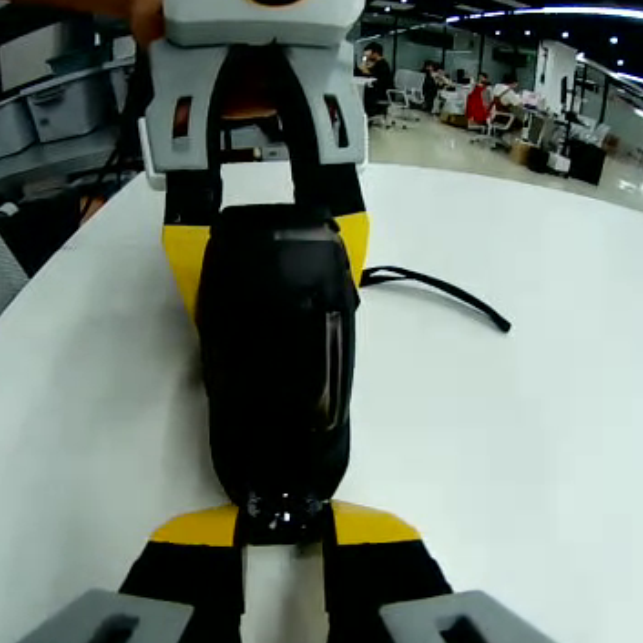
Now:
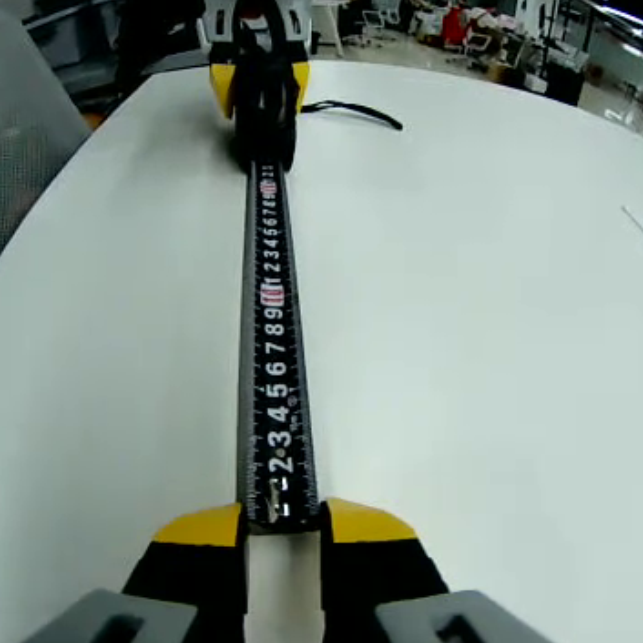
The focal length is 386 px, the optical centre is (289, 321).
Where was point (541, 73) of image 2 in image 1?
[564, 151]
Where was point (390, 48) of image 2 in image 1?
[414, 128]
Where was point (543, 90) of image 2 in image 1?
[566, 168]
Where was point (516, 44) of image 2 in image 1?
[538, 121]
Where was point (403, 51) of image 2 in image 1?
[427, 132]
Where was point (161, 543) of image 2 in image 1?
on the gripper
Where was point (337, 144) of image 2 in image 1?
[408, 379]
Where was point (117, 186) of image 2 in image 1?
[16, 451]
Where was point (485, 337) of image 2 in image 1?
out of view
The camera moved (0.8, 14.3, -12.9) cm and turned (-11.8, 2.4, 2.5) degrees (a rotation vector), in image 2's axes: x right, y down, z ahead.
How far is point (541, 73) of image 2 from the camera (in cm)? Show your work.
Match in image 1: (564, 151)
Lens distortion: too large to triangulate
Depth ≈ 305.2 cm
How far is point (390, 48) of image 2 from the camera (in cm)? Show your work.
Match in image 1: (414, 128)
Lens distortion: too large to triangulate
Depth ≈ 376.2 cm
